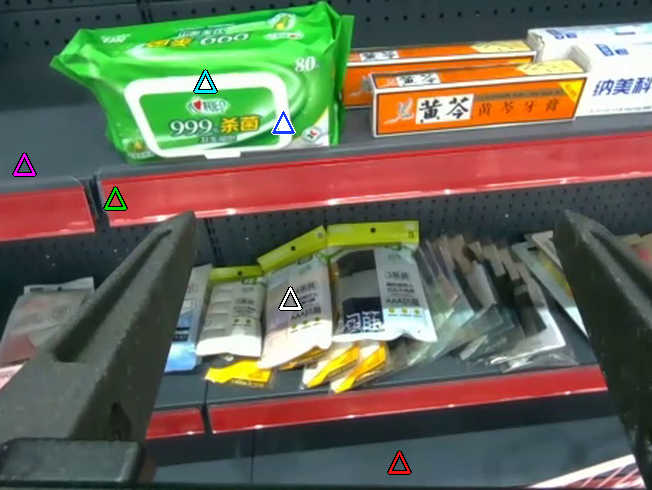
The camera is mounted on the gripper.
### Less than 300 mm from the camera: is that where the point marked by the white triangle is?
no

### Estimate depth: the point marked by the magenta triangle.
about 422 mm

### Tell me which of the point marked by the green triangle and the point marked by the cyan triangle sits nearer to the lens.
the point marked by the cyan triangle

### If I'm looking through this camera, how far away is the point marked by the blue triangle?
about 367 mm

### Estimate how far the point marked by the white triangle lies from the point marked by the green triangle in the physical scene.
about 380 mm

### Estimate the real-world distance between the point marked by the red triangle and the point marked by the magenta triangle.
about 866 mm

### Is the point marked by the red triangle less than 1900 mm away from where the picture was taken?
yes

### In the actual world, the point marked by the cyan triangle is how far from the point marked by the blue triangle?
about 65 mm

